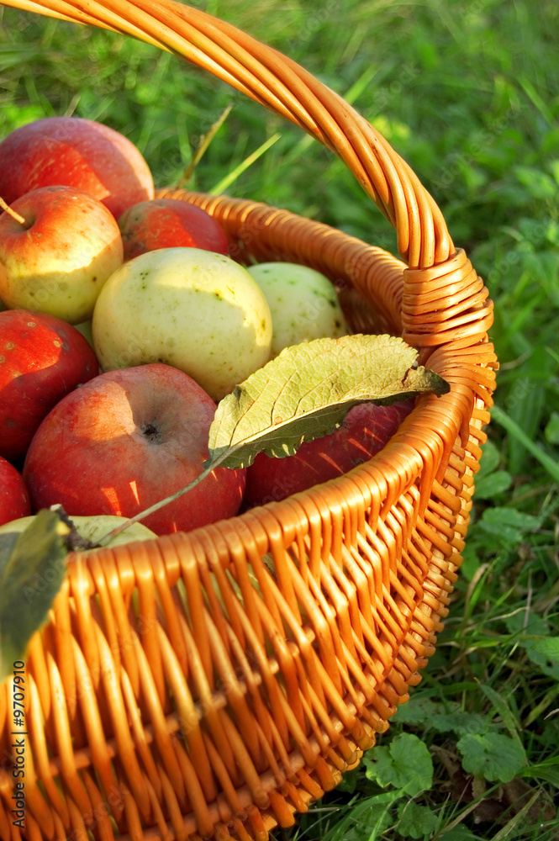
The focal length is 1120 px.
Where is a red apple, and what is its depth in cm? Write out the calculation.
Pixel: (133, 452)
Edges: (32, 441), (244, 470)
Size in the image = sqrt((244 - 32)**2 + (470 - 441)**2) = 214 px
Actual size ~ 7.3 cm
Depth = focal length * actual size / size in the image = 1120 * 7.3 / 214 = 38.2 cm
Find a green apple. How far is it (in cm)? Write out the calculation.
Pixel: (185, 318)
Edges: (97, 303), (271, 333)
Size in the image = sqrt((271 - 97)**2 + (333 - 303)**2) = 177 px
Actual size ~ 6.7 cm
Depth = focal length * actual size / size in the image = 1120 * 6.7 / 177 = 42.4 cm
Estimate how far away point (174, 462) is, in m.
0.379
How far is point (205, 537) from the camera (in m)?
0.318
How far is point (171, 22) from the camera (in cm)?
37.2
